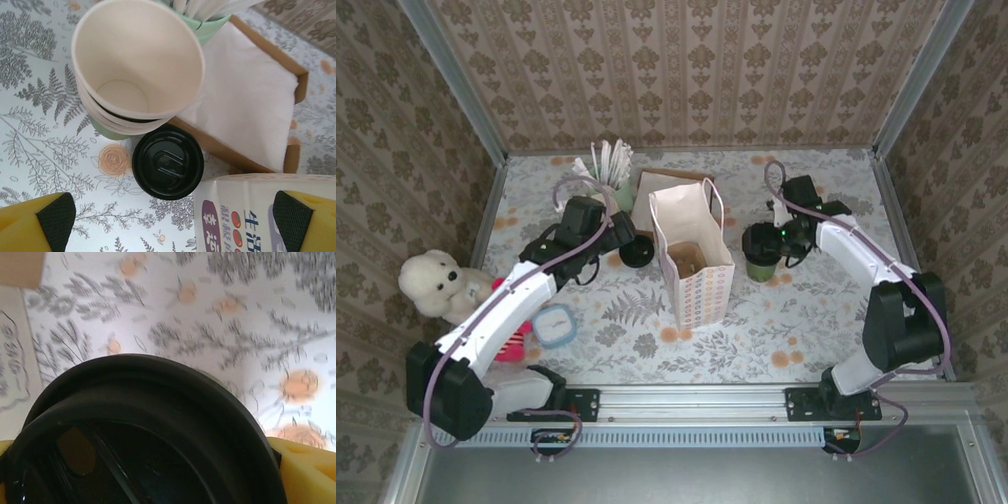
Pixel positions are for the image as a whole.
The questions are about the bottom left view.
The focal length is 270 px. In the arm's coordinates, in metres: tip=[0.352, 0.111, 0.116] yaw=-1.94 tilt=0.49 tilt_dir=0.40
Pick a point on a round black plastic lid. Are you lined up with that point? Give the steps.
Round black plastic lid: at (146, 426)
Where the gripper would land: (138, 451)
Gap right in the image ≈ 0.011 m
Gap up in the image ≈ 0.019 m
Image right, in the arm's axes = (cos(yaw), sin(yaw)) = (cos(-1.94), sin(-1.94)) = (-0.361, -0.933)
Image up, in the arm's axes = (-sin(yaw), cos(yaw)) = (0.933, -0.361)
Move = gap right × image right + gap up × image up = 0.011 × (-0.361, -0.933) + 0.019 × (0.933, -0.361) = (0.014, -0.017) m
New position = tip + move = (0.352, 0.111) + (0.014, -0.017) = (0.366, 0.094) m
Length of the move = √(0.014² + (-0.017)²) = 0.022 m
Lined up (within 0.02 m)? 0.022 ≥ 0.02, so no
